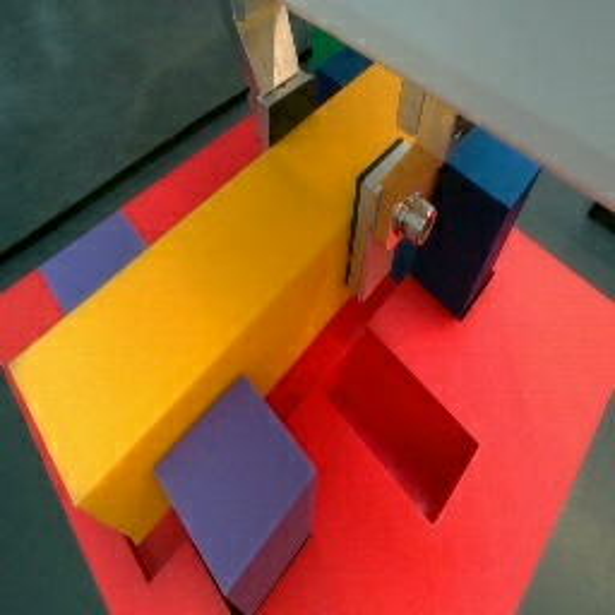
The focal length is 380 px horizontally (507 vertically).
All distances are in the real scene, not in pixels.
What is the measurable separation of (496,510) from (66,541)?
0.199m

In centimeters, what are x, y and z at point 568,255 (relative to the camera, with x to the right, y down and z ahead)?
(19.5, -3.0, 27.1)

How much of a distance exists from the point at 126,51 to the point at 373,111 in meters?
0.243

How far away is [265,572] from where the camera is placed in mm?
105

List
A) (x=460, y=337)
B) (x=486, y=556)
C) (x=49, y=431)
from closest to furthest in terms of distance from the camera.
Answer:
(x=49, y=431) < (x=486, y=556) < (x=460, y=337)

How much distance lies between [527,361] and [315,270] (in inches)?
4.68

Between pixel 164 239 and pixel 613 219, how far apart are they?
0.323 meters

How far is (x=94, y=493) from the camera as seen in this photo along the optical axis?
0.078 meters

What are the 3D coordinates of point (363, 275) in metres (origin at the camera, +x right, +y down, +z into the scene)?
(0.021, -0.009, 0.123)

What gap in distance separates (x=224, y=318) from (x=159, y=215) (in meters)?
0.136

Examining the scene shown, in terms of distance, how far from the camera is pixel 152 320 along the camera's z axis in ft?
0.313

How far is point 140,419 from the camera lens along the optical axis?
0.275 ft

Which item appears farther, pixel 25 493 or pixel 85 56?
pixel 85 56

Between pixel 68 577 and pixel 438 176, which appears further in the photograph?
pixel 68 577

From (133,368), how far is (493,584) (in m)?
0.132

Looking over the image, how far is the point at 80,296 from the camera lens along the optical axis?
0.118 m

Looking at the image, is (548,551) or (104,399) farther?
(548,551)

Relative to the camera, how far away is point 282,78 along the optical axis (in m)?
0.128

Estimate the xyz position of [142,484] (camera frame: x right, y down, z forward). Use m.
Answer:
(-0.039, 0.032, 0.093)

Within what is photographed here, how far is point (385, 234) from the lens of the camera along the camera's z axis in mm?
110

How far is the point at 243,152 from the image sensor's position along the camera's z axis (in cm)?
23.4

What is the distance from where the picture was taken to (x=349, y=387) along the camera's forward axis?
20.9 cm

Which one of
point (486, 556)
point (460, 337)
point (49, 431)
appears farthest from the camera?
point (460, 337)
